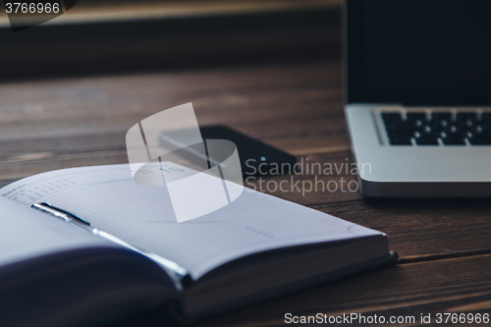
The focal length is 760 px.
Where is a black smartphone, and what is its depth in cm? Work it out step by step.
Position in the image: (252, 152)
Endpoints: (199, 128), (293, 171)
Span in the image = √((293 - 199)² + (171 - 128)²) = 103 px
Real span ≈ 8.3 cm
Depth = focal length × real span / span in the image = 760 × 8.3 / 103 = 61.2 cm
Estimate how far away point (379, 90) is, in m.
0.68
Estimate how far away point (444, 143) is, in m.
0.57
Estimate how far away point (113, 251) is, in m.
0.38
